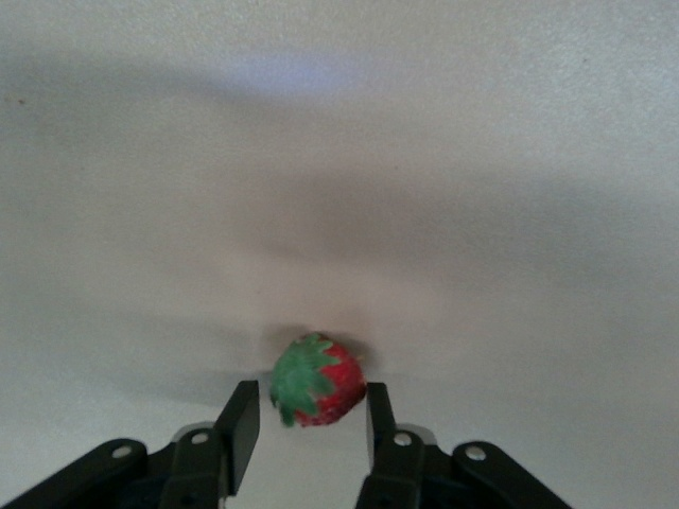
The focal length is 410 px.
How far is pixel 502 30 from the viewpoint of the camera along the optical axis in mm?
122

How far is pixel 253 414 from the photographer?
0.153m

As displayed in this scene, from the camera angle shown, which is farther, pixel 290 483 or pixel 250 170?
pixel 290 483

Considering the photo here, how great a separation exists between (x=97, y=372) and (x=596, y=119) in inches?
8.20

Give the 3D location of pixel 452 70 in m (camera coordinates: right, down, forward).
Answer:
(0.034, -0.057, 0.126)

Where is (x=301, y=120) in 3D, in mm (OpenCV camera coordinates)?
(-13, -43, 131)

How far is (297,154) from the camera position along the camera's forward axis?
0.135 meters

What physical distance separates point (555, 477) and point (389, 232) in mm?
152

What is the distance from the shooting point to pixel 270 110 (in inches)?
5.10

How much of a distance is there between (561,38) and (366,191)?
0.075 metres

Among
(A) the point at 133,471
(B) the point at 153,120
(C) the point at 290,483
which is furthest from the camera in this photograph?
(C) the point at 290,483

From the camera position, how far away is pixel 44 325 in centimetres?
15.8

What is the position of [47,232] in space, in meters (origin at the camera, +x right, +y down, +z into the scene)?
(-0.104, -0.008, 0.143)

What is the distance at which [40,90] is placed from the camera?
0.126m

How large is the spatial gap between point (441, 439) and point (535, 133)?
5.31 inches

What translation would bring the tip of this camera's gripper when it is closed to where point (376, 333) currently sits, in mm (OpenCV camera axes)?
(24, -29, -2)

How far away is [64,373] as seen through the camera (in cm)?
16.7

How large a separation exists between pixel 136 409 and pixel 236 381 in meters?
0.047

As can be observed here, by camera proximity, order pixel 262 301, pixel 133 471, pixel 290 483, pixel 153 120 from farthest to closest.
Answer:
1. pixel 290 483
2. pixel 262 301
3. pixel 153 120
4. pixel 133 471

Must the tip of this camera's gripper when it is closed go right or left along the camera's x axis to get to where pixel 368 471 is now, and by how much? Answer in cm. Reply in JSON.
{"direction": "right", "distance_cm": 2.3}

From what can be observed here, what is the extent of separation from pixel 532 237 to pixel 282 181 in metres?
0.091

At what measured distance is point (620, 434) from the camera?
0.186m

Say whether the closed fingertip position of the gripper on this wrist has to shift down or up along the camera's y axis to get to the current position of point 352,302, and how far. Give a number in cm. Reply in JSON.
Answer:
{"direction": "up", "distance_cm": 4.2}

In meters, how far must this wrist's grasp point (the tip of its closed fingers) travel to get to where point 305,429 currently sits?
0.025

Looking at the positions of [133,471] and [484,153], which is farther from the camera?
[484,153]

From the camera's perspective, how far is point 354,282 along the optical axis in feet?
0.503

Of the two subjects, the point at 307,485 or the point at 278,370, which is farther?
the point at 307,485
